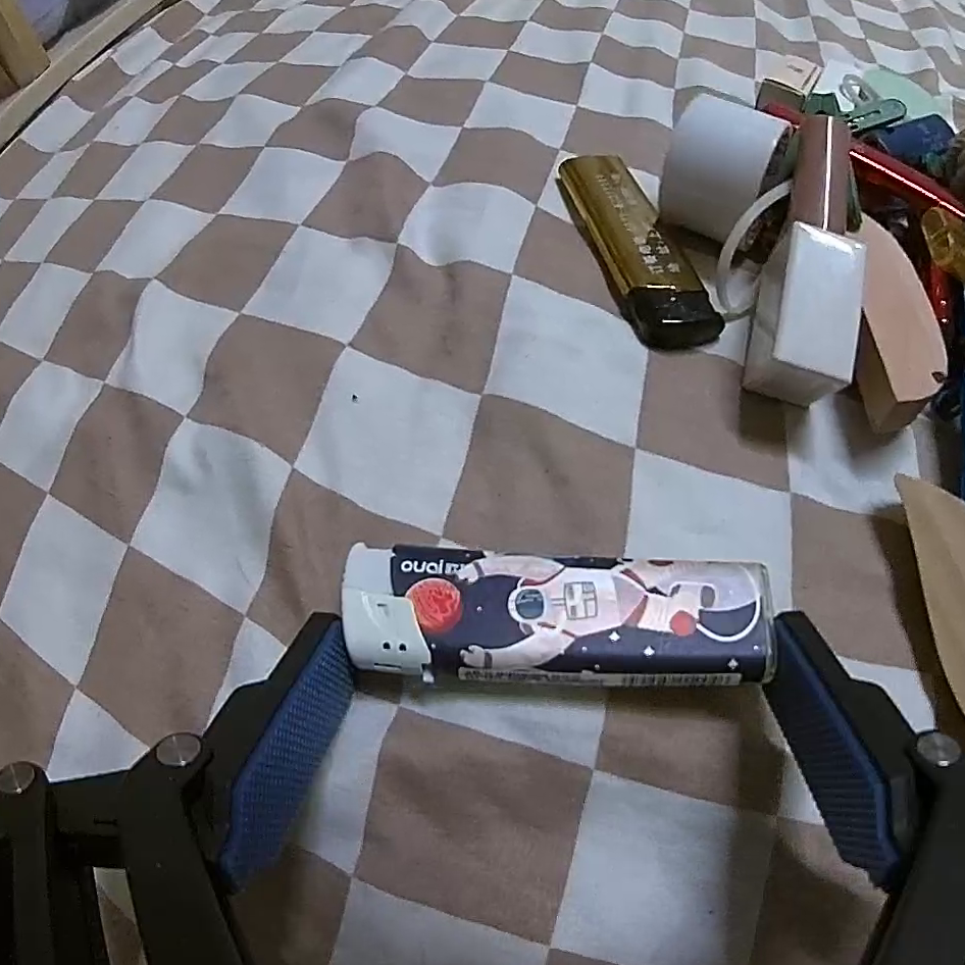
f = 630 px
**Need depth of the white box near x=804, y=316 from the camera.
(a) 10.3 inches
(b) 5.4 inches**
b

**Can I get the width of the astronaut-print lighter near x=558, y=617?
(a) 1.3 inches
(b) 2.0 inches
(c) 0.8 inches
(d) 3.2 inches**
c

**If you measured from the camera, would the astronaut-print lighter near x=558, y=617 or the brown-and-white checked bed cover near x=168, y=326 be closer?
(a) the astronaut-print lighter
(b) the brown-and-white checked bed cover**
a

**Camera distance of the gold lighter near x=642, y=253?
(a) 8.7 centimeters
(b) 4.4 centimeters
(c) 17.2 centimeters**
c

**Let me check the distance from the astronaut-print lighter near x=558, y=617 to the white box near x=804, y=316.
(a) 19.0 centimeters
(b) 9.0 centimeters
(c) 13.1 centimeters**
b

